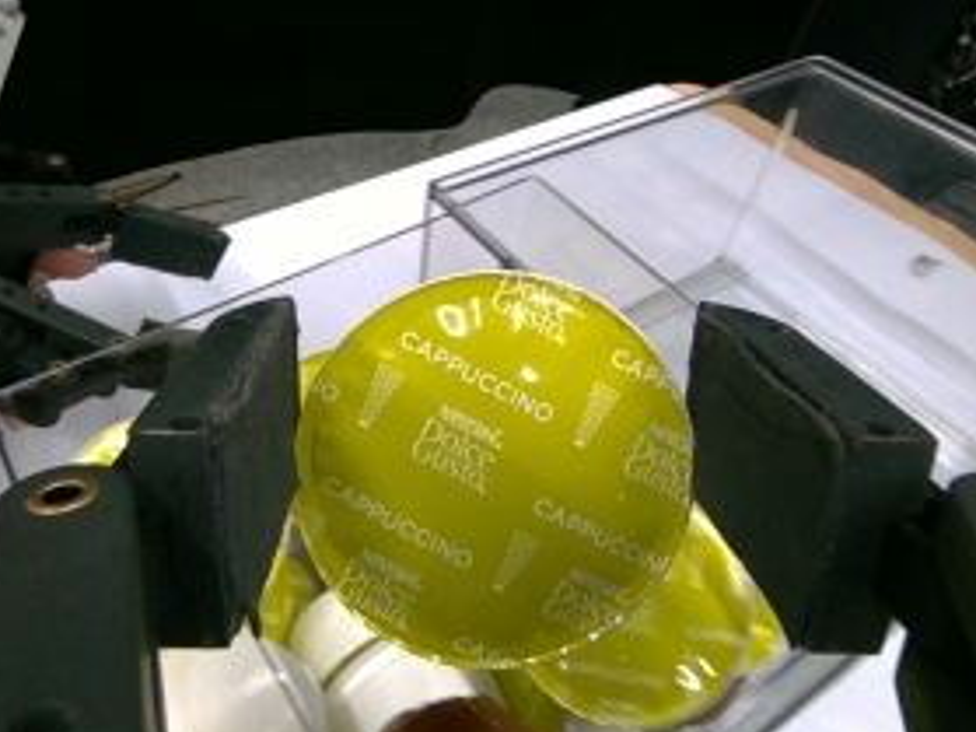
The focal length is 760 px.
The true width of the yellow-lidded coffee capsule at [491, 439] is 45 mm.
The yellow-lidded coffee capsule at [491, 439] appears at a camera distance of 86 mm.
